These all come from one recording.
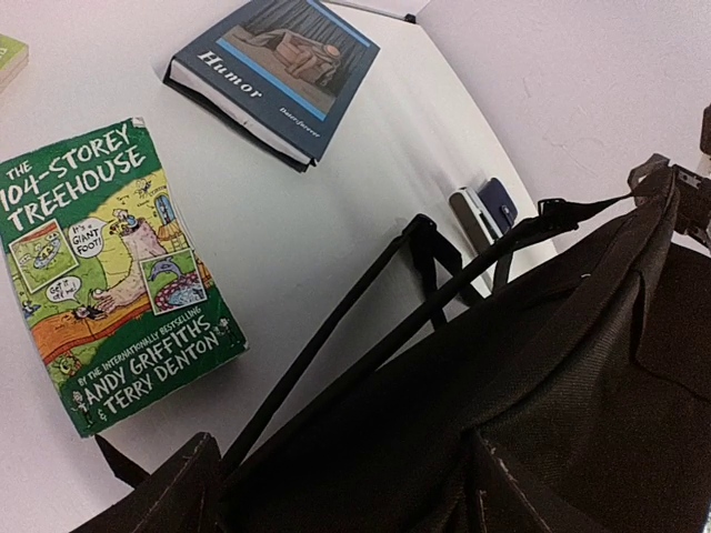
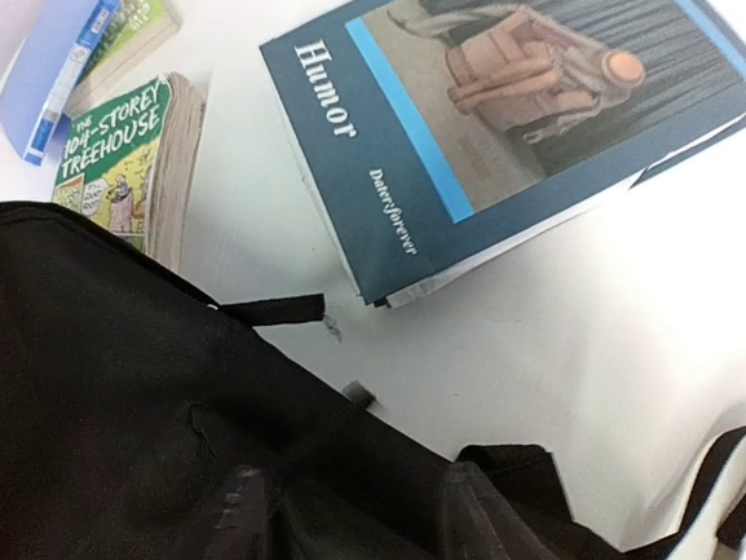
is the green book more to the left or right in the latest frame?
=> left
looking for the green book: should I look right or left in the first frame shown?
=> left
